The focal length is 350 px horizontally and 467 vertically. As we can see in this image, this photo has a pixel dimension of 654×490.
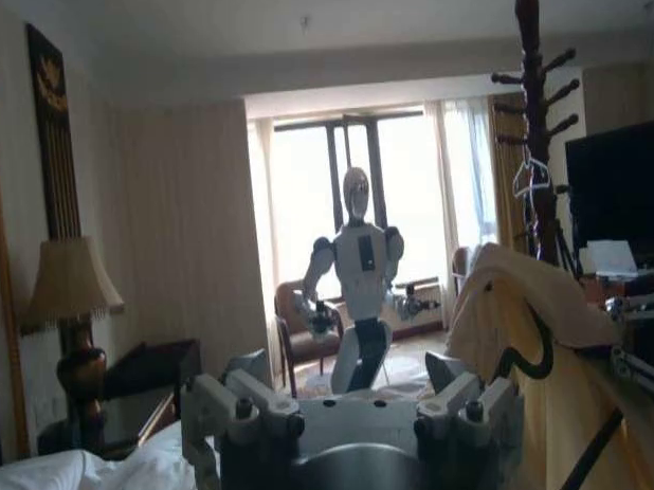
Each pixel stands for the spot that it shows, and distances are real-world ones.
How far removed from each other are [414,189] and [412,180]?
4.24 inches

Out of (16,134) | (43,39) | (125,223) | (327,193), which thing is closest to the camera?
(16,134)

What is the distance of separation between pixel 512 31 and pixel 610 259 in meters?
2.089

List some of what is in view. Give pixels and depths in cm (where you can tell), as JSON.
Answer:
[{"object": "coat stand", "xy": [530, 107], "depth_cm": 136.1}, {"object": "clothes", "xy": [521, 295]}]

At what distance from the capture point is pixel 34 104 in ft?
6.481

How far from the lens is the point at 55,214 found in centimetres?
204.5

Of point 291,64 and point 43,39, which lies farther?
point 291,64

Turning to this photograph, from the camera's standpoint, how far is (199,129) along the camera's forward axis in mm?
3394

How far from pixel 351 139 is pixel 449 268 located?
1.921m

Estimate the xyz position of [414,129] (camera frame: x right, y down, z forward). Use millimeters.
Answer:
(1270, -1262, 4979)

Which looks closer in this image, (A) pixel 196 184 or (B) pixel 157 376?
(B) pixel 157 376

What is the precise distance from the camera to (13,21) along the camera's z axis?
6.141ft

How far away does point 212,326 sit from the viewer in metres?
3.195

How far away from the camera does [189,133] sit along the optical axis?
337.4cm

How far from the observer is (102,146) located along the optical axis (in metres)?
2.852

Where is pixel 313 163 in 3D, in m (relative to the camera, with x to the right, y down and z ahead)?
(-0.181, -0.836, 4.681)

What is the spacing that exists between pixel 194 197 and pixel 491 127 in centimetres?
412.0

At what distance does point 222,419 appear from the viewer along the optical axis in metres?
0.130
